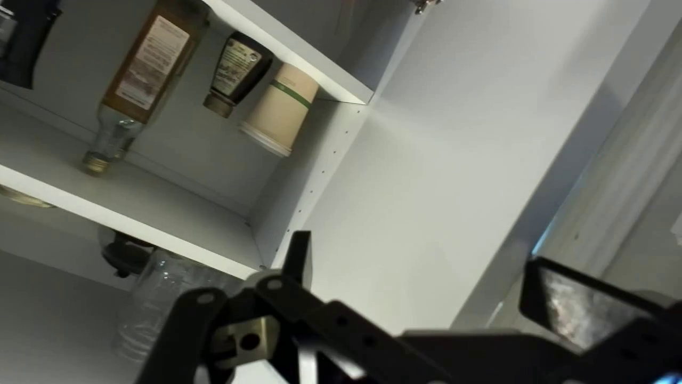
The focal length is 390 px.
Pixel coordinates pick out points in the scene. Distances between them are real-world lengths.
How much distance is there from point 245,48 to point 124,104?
18.7 centimetres

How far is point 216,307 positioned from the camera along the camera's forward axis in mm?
104

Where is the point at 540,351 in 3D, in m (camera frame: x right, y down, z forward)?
(0.045, 0.036, 0.089)

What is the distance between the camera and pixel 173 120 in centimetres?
75.8

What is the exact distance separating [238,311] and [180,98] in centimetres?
73.2

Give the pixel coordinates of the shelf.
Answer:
(320, 66)

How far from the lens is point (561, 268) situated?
135 millimetres

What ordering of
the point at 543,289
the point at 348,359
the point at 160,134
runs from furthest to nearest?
1. the point at 160,134
2. the point at 543,289
3. the point at 348,359

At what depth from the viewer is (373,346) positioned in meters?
0.083

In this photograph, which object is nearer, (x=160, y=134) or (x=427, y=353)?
(x=427, y=353)

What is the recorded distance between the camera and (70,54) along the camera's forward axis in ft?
2.239

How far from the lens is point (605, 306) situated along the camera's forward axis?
0.312ft

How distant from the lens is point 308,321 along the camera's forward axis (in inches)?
3.60

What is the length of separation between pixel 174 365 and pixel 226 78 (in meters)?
0.585

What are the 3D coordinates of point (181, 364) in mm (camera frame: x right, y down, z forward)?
(-35, 37, 84)

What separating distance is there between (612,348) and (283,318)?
0.244 ft

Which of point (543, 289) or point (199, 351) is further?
point (543, 289)

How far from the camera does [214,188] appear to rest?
2.696 ft
